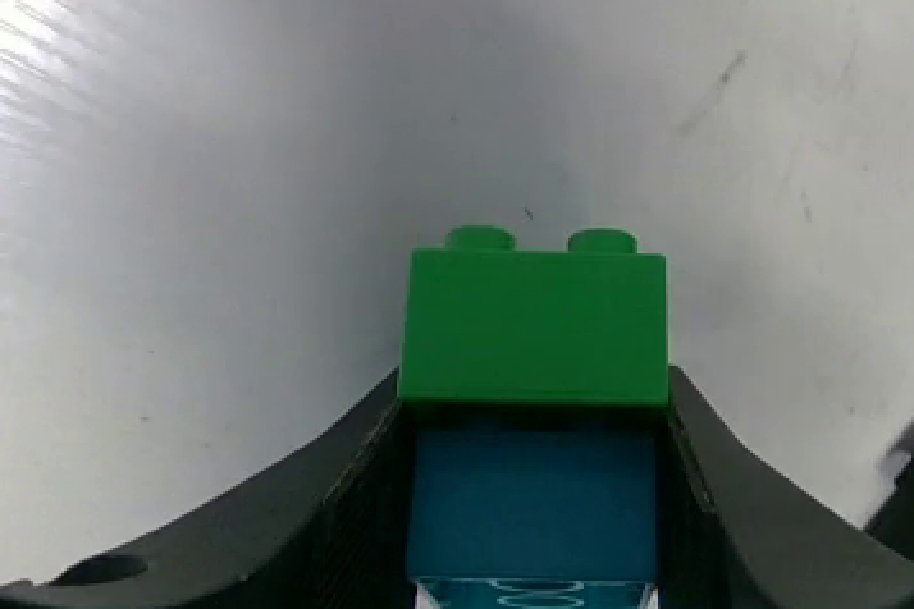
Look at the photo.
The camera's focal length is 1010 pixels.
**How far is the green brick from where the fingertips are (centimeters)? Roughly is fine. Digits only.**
3

